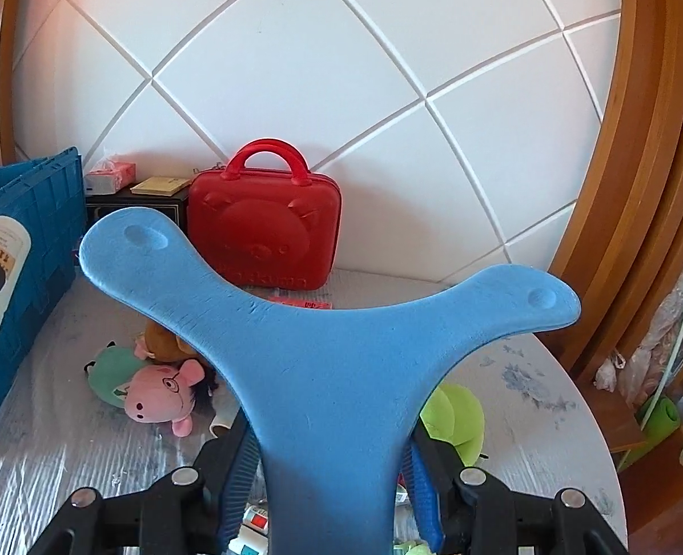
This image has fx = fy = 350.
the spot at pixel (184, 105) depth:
65 centimeters.
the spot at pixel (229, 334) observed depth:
12 centimeters.
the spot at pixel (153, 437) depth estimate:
39 centimeters.
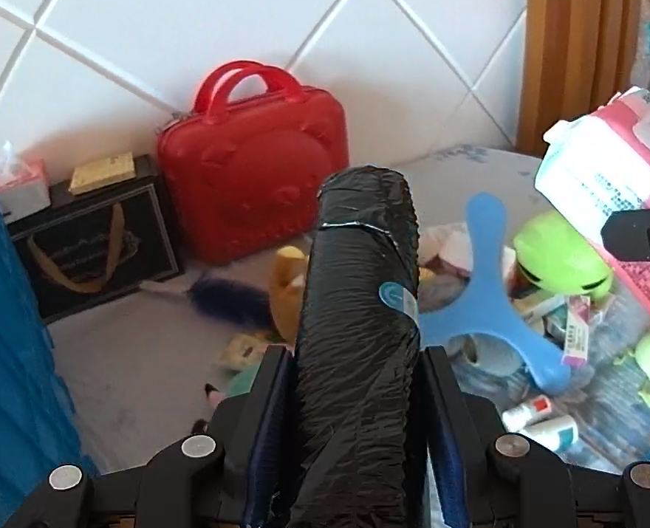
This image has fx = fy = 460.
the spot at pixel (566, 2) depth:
87 centimeters.
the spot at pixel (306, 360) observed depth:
11 centimeters.
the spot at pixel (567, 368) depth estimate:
47 centimeters.
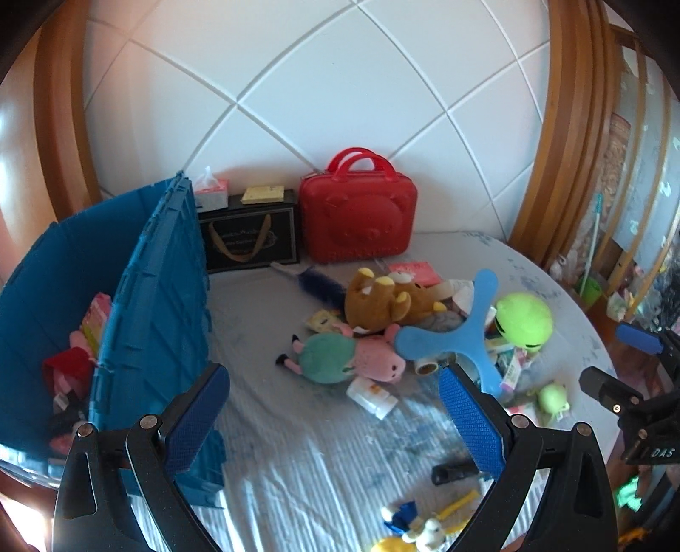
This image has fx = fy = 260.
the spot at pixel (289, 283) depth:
65 centimeters.
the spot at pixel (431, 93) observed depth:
56 centimeters.
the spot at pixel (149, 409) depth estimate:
14 centimeters.
